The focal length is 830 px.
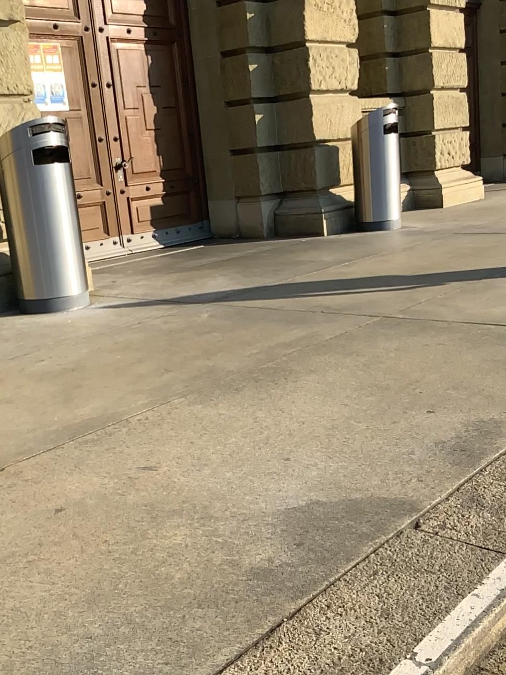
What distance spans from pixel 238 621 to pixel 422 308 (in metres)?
2.98

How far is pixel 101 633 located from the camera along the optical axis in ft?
5.83

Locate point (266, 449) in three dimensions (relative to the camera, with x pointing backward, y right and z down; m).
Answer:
(-2.76, 0.04, 0.37)

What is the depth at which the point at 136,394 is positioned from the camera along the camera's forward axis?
346 cm

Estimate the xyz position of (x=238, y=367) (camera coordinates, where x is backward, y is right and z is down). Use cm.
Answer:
(-372, -6, 13)

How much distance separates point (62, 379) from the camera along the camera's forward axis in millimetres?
3766

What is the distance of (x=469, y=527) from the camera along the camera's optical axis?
2.11 m

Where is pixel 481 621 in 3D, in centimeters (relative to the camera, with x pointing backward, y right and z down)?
(-175, 48, 60)

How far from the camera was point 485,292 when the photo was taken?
4.65 m

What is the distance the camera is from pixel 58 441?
2.98 m

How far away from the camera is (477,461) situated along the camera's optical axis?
251 centimetres

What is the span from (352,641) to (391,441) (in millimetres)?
1124

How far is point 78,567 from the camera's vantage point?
2.08m

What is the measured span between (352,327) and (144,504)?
2.08 meters

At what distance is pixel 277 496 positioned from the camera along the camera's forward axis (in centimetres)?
241
